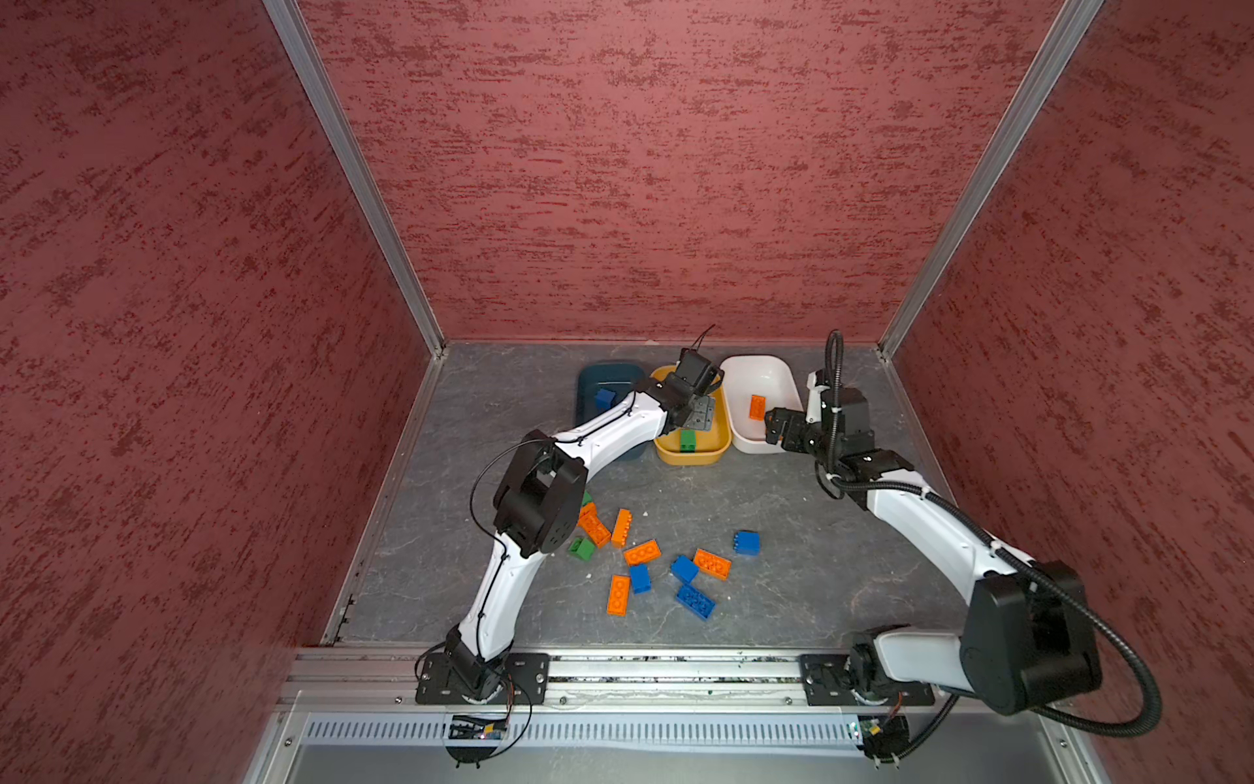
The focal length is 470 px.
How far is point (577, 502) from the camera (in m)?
0.572
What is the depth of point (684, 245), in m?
1.037
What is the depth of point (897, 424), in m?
1.086
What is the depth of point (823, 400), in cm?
69.1
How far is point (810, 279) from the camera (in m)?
1.114
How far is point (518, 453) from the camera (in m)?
0.575
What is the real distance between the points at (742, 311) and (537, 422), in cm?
57.3
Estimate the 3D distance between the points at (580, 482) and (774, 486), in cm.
56.3
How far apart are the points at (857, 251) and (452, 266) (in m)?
0.920
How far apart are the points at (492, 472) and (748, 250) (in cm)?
73.6
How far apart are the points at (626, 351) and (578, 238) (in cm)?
32.3
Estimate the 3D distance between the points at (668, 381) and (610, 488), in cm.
32.2
